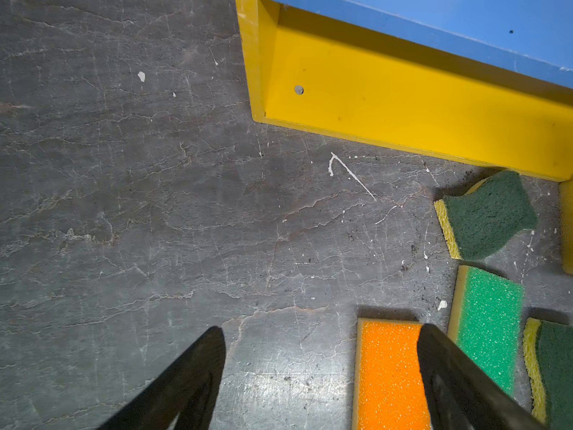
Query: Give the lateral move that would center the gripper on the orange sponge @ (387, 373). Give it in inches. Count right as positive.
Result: 2.3
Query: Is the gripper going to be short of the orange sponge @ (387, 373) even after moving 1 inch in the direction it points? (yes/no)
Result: yes
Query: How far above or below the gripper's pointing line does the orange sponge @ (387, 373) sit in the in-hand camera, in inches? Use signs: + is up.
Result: -5.4
